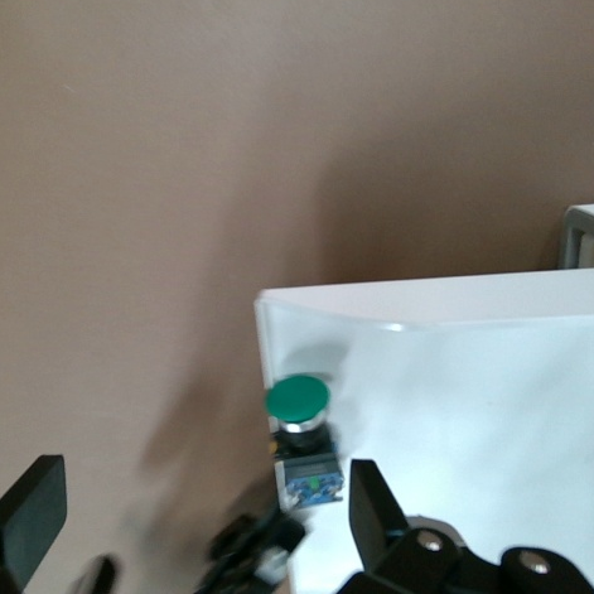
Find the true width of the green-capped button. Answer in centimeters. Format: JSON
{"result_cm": 3.6}

